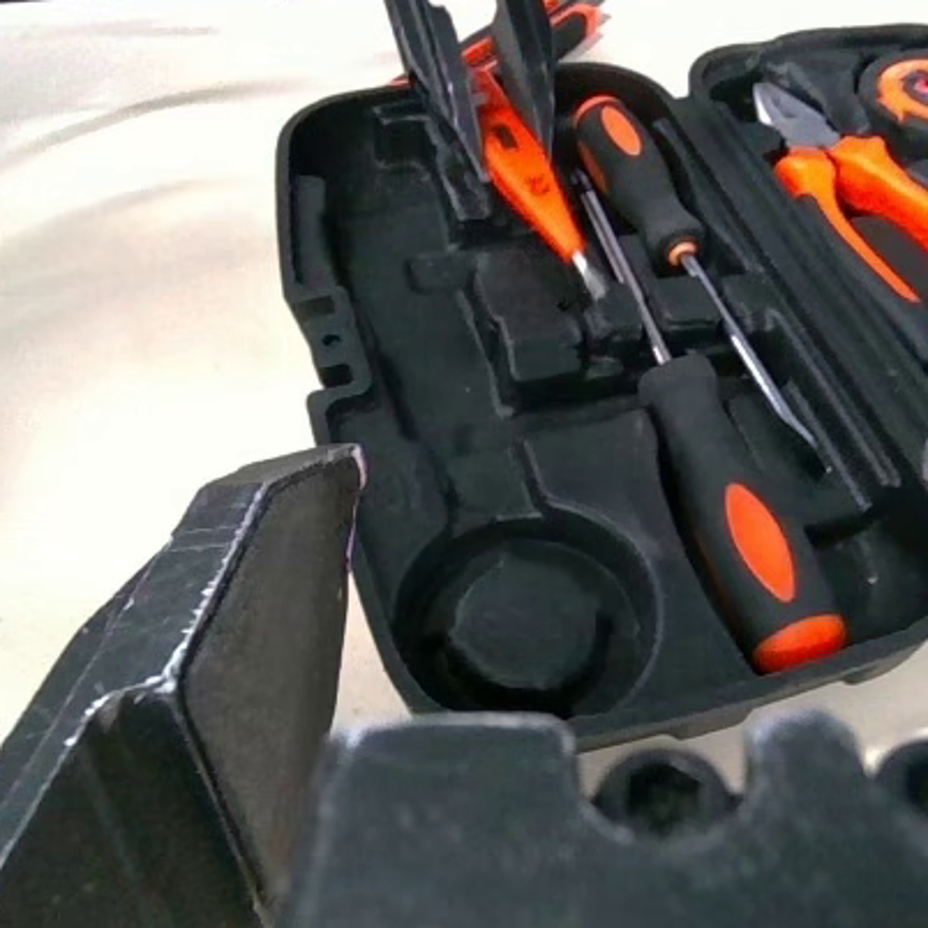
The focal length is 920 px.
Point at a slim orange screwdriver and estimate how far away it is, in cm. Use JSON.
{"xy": [527, 178], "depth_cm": 29.1}
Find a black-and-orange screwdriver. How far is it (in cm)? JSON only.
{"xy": [772, 589], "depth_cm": 21.0}
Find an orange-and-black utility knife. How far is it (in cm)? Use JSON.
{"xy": [876, 185], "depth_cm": 30.5}
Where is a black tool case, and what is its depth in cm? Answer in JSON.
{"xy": [527, 564], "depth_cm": 21.6}
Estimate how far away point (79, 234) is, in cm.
30.4
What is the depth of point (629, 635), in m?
0.21
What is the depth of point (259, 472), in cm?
8.1
